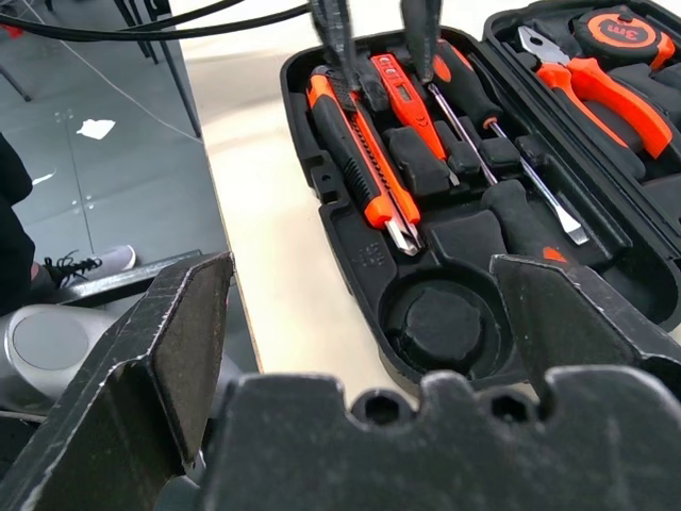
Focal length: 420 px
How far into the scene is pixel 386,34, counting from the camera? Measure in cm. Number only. 29.6
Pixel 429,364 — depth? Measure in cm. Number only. 17.8
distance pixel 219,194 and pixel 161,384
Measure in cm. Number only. 20.6
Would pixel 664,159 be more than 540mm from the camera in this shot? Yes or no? no
